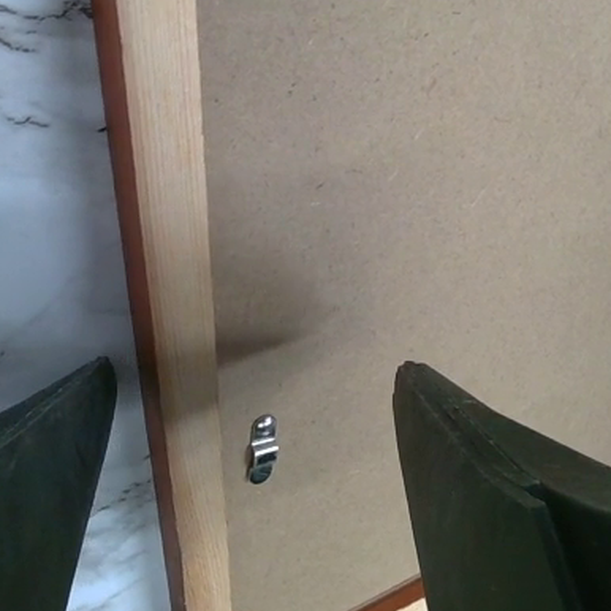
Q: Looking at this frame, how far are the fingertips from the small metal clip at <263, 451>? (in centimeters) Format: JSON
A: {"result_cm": 4.5}
